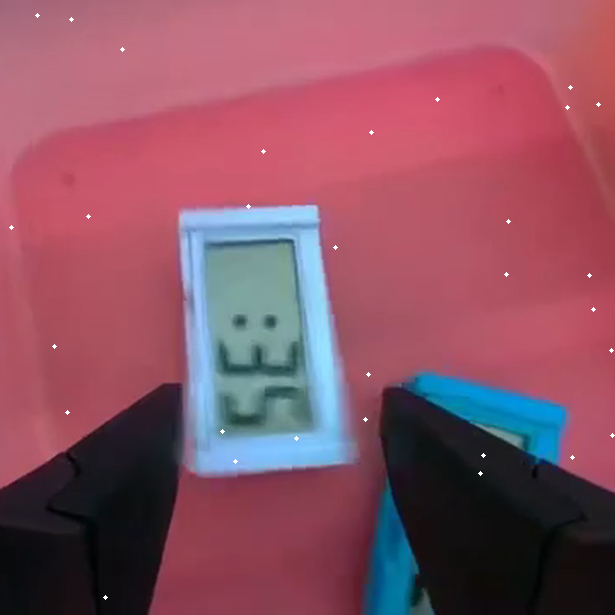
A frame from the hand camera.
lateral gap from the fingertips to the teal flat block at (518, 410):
5.5 cm right
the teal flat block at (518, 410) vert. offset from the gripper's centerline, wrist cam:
0.7 cm down
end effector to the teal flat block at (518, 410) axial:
1.2 cm
